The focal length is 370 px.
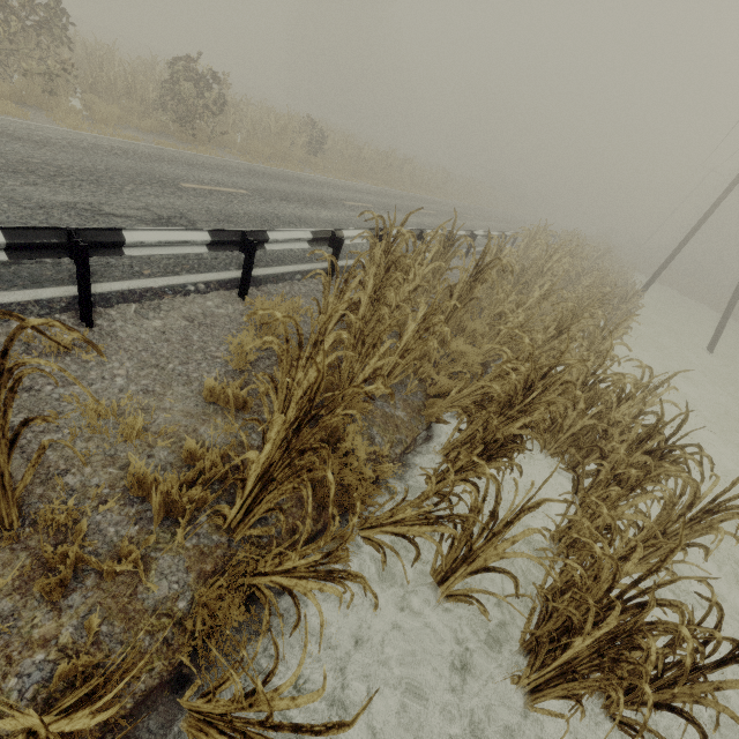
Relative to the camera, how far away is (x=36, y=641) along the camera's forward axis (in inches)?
77.6

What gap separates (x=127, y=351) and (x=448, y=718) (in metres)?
4.33

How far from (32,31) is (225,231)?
1113 centimetres

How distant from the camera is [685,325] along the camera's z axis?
24984 millimetres

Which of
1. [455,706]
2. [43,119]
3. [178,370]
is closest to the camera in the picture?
[455,706]

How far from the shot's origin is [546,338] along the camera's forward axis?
6.56 m

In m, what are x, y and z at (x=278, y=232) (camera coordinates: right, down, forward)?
(-1.41, -2.13, 5.75)

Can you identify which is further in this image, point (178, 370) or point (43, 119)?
point (43, 119)

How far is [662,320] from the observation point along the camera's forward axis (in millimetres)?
23141

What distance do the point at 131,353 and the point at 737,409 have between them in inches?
676

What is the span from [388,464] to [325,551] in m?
1.03

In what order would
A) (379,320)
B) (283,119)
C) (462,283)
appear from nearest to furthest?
(379,320) → (462,283) → (283,119)

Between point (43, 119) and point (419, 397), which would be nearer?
point (419, 397)

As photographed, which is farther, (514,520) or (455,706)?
(455,706)

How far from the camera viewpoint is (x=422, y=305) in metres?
4.16

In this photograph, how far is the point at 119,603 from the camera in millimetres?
2229

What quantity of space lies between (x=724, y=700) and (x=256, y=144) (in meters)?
18.6

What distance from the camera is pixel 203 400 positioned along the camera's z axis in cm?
371

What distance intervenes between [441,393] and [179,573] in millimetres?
3914

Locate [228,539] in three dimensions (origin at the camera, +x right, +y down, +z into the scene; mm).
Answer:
(-1056, 1271, 2758)
